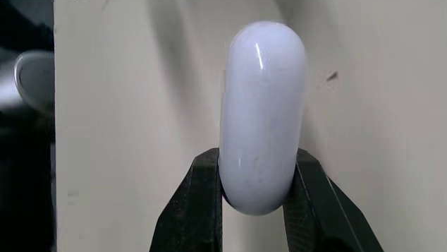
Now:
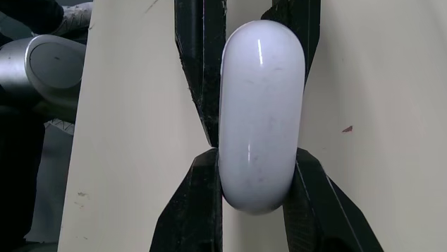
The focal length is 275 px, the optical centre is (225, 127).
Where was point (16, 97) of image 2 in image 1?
[14, 118]
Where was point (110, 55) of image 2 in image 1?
[81, 54]
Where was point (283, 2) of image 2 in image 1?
moved
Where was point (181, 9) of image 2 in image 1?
moved
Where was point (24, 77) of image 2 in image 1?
[18, 98]
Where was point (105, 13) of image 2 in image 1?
[71, 14]
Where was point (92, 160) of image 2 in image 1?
[78, 160]
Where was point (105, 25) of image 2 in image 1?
[72, 26]
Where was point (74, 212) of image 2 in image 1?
[68, 212]
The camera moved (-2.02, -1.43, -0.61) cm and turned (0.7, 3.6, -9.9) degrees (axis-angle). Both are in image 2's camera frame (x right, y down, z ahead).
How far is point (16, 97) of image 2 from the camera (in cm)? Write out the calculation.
Same point in image 1: (14, 118)
Lens distortion: small
Corrected for the turn = (14, 118) rotated by (-0.7, -3.6, 9.9) degrees = (-10, 81)
Disparity in x = -10 − 16 = -26 px
Pixels from centre = -10 − 225 = -235 px
Depth = (focal length × move right − pixels from centre × move ahead) / disparity = (275 × (-2.02) − (-235) × (-0.61)) / (-26) = (-555.5 − 143.35) / (-26) = -698.85 / (-26) = 26.9 cm
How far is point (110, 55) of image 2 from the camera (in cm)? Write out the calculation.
Same point in image 1: (81, 54)
Lens distortion: small
Corrected for the turn = (81, 54) rotated by (-0.7, -3.6, 9.9) degrees = (74, 29)
Disparity in x = 74 − 110 = -36 px
Pixels from centre = 74 − 225 = -151 px
Depth = (focal length × move right − pixels from centre × move ahead) / disparity = (275 × (-2.02) − (-151) × (-0.61)) / (-36) = (-555.5 − 92.11) / (-36) = -647.61 / (-36) = 18.0 cm
